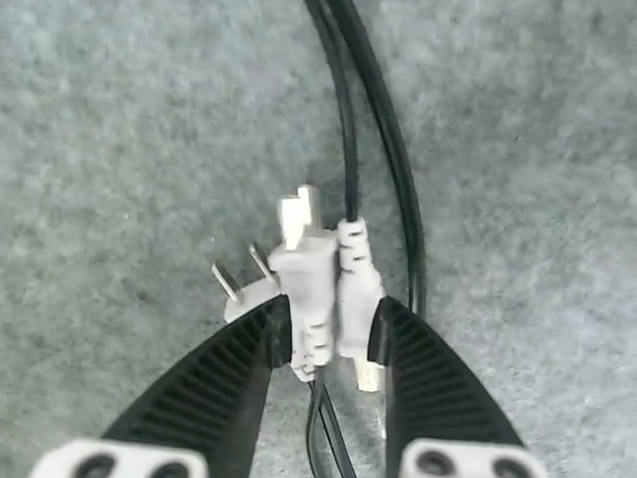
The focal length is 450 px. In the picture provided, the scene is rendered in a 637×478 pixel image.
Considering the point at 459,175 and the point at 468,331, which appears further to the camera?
the point at 468,331

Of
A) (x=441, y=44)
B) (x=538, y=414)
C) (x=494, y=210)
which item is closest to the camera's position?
(x=441, y=44)

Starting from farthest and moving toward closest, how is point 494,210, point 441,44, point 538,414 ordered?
point 538,414 → point 494,210 → point 441,44

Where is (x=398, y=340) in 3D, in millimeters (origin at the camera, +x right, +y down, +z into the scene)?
(21, 26, 110)

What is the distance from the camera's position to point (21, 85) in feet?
0.381

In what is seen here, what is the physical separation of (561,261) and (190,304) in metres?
0.119

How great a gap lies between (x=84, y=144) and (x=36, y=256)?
0.129ft

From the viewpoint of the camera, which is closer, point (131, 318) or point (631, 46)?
point (631, 46)

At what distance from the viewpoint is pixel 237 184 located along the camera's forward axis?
0.426 ft

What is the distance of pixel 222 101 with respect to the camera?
0.121 m

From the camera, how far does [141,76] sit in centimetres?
11.8

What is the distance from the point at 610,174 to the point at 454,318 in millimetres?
64

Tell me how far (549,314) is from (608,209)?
0.128ft

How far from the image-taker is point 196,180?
12.9 cm

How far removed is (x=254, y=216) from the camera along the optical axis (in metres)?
0.134

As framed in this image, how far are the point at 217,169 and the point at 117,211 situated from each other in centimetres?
3.2

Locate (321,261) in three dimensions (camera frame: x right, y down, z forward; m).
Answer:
(0.002, 0.007, 0.120)

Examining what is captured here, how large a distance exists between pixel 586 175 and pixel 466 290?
0.161 ft

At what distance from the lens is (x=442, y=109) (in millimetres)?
122

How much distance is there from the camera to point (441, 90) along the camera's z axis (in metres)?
0.120

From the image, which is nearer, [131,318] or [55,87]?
[55,87]

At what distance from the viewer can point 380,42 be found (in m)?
0.114

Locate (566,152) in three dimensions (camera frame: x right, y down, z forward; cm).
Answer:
(7.3, -2.4, 13.1)
